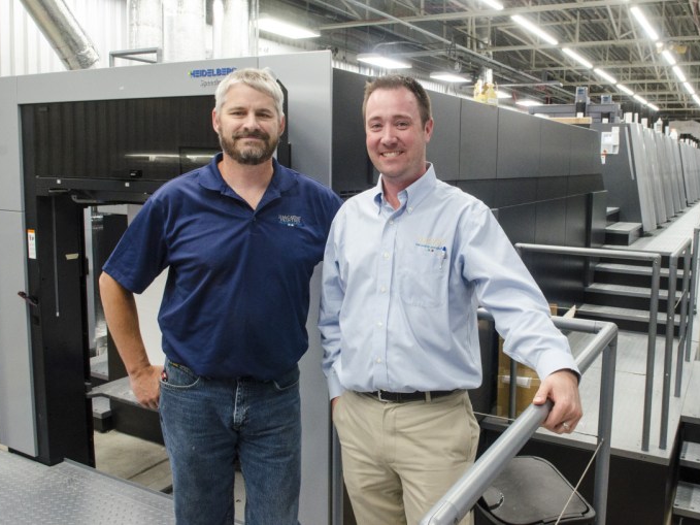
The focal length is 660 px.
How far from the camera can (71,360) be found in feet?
11.6

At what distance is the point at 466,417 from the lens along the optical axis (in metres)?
1.77

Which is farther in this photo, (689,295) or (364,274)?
(689,295)

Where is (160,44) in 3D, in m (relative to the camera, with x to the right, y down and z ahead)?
(-1.14, -1.31, 3.98)

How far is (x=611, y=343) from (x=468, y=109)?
2.10 m

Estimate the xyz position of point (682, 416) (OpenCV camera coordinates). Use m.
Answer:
(2.12, 0.98, 4.20)

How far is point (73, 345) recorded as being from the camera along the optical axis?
11.6 ft

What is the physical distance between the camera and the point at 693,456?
13.4 feet

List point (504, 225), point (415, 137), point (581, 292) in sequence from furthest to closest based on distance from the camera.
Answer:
point (581, 292) > point (504, 225) > point (415, 137)

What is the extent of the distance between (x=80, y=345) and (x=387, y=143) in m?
2.54

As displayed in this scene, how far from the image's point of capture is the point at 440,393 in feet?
5.71

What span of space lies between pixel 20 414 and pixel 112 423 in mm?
1579

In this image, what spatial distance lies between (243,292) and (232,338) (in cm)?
13

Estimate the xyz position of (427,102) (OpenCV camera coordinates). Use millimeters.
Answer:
(210, -433, 1792)

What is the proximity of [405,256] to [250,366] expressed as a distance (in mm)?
552

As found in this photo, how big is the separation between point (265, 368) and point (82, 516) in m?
1.69

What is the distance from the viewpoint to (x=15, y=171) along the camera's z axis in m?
3.32

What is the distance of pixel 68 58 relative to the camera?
14.3 ft

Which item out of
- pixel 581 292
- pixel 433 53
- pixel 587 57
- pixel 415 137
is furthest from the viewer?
pixel 587 57

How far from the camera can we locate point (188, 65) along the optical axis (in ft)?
8.78

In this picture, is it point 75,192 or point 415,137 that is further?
point 75,192

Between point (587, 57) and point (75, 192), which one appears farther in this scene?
point (587, 57)

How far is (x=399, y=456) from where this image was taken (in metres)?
1.74
